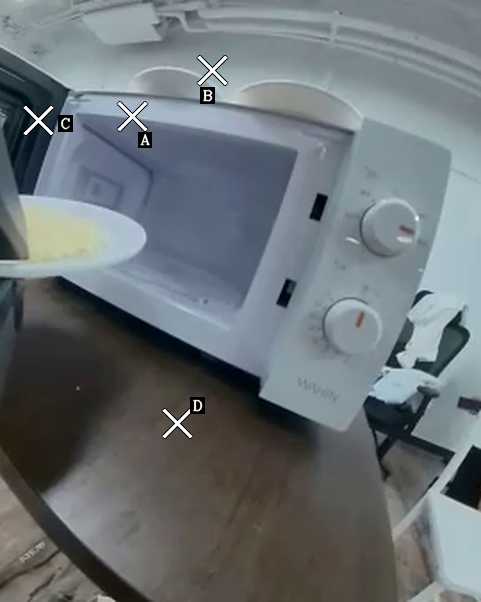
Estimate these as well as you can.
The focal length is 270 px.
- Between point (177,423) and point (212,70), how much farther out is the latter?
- Point (212,70) is 1.967 m farther back.
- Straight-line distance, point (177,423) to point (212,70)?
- About 3.072 m, straight-line.
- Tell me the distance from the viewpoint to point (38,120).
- It's about 0.210 m away.
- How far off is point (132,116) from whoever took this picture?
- Around 0.236 m.
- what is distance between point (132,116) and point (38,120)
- Around 0.120 m, point to point.
